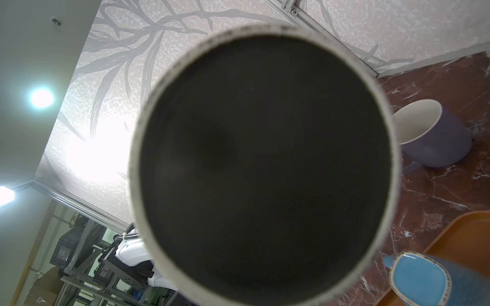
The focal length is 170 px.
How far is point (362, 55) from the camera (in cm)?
59.6
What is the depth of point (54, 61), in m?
1.54
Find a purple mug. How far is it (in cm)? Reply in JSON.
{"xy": [434, 138], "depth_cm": 27.3}
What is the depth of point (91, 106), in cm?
66.0
